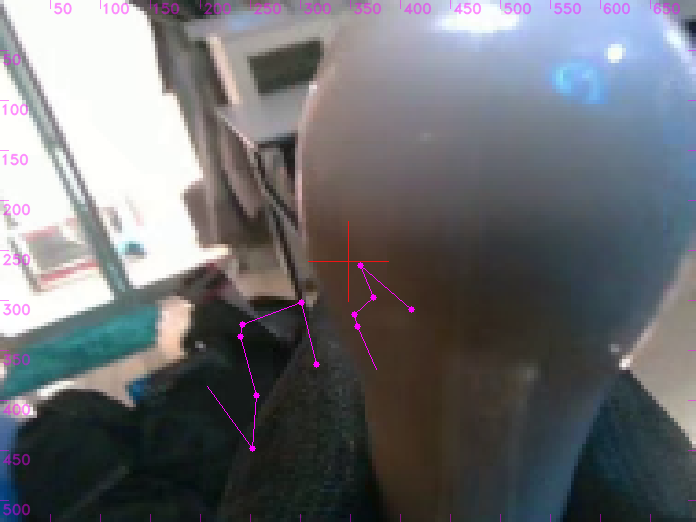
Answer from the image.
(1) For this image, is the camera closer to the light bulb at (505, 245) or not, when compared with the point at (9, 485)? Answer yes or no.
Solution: Yes.
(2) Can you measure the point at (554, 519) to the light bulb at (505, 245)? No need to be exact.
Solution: The distance is about 3cm.
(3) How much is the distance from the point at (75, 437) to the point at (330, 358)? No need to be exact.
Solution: Somewhere around 91cm.
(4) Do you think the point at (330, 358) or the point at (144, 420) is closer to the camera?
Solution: The point at (330, 358) sits closer.
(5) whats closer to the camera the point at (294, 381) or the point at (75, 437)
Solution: The point at (294, 381) is closer.
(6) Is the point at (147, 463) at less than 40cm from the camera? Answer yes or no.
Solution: No.
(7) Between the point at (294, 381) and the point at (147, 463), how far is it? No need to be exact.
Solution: Straight line: 85cm.
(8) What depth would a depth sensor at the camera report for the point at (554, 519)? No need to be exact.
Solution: Depth: 6cm.
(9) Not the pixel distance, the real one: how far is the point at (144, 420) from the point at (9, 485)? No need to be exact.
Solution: Approximately 19cm.
